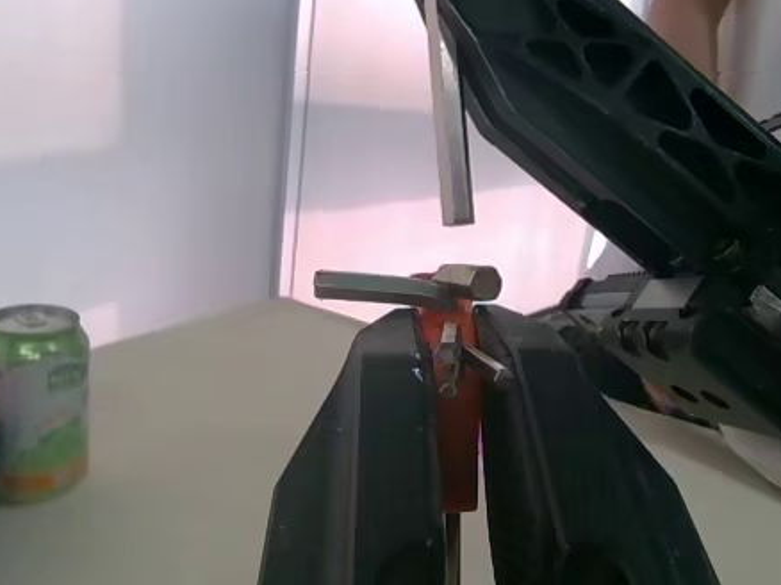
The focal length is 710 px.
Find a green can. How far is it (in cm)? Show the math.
Location: (32, 346)
Endpoints: (32, 304), (32, 500)
Size in the image = 500 - 304 = 196 px
True size ≈ 12.5 cm
Distance from the camera = focal length · true size / size in the image = 710 · 12.5 / 196 = 45.3 cm
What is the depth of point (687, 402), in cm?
11.9
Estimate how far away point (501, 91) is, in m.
0.103
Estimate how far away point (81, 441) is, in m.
0.465
